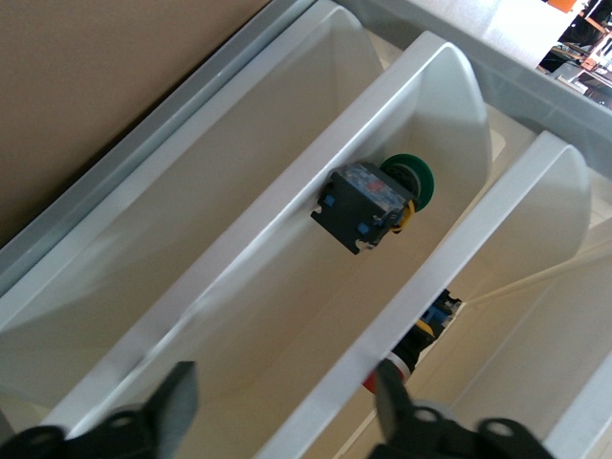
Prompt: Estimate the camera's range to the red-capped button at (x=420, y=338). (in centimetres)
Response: 21.8 cm

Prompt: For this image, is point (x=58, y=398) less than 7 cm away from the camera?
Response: No

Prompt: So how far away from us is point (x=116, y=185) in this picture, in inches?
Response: 6.7 in

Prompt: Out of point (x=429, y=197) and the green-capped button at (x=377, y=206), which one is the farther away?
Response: Point (x=429, y=197)

